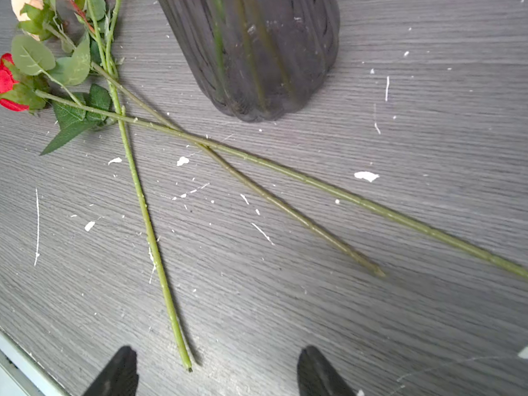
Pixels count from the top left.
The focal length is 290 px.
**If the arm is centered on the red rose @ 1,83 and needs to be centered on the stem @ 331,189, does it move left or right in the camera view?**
right

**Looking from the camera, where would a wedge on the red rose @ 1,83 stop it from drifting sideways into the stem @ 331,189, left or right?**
right

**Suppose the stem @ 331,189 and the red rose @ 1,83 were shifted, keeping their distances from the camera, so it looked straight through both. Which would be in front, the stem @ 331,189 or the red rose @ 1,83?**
the stem

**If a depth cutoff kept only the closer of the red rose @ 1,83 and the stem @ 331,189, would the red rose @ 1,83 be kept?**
no

